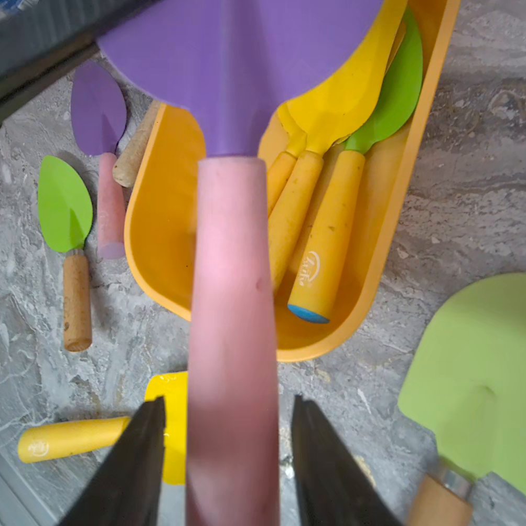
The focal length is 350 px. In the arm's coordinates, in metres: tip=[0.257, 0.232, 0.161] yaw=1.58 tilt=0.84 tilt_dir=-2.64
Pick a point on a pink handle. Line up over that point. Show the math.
Pink handle: at (232, 492)
Spot straight below the gripper: (233, 418)
Offset right in the image ≈ 0.009 m
Offset up in the image ≈ -0.007 m
Image right, in the arm's axes = (cos(yaw), sin(yaw)) = (cos(1.58), sin(1.58)) = (-0.009, 1.000)
Image up, in the arm's axes = (-sin(yaw), cos(yaw)) = (-1.000, -0.009)
Move = offset right * image right + offset up * image up = 0.009 * (-0.009, 1.000) + (-0.007) * (-1.000, -0.009) = (0.007, 0.009) m
Goal = tip + move = (0.257, 0.232) + (0.007, 0.009) = (0.264, 0.241) m
Length of the move = sqrt(0.007^2 + 0.009^2) = 0.011 m
Lined up already (within 0.02 m)? 0.011 < 0.02, so yes
